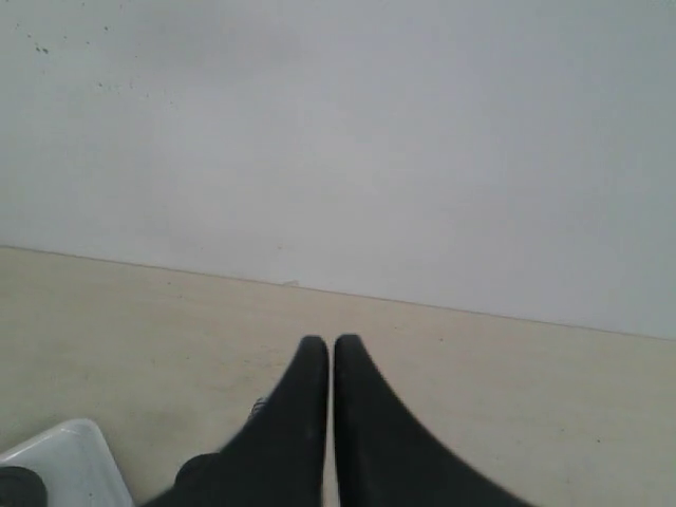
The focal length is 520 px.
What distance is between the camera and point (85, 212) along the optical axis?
76.0 centimetres

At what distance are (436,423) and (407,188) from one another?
10.26 inches

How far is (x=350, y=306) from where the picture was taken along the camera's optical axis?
0.71m

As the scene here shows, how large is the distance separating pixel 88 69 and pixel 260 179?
0.24 metres

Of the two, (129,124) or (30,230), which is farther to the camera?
(30,230)

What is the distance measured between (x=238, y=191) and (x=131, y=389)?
266 millimetres

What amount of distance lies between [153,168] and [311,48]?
0.28 meters

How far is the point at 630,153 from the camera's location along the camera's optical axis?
0.52m

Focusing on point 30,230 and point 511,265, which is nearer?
point 511,265

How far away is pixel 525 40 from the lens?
48.7cm

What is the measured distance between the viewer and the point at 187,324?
0.69 metres

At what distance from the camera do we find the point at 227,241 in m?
0.73

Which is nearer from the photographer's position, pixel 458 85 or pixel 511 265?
pixel 458 85

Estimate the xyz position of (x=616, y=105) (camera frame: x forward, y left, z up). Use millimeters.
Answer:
(499, -266, 119)

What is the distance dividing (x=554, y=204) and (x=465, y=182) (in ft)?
0.32

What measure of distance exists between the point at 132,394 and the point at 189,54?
38.8cm

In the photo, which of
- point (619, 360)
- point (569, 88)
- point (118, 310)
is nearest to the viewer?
point (569, 88)

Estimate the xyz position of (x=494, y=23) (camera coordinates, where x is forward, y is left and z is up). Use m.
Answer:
(0.485, -0.146, 0.191)

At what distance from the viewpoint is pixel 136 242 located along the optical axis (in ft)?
2.53

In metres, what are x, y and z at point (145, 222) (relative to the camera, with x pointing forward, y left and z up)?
(0.743, 0.272, 0.011)

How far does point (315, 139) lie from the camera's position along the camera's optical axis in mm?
599

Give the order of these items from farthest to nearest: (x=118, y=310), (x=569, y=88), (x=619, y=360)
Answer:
(x=118, y=310)
(x=619, y=360)
(x=569, y=88)

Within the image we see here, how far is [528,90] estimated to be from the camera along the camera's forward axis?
0.51m
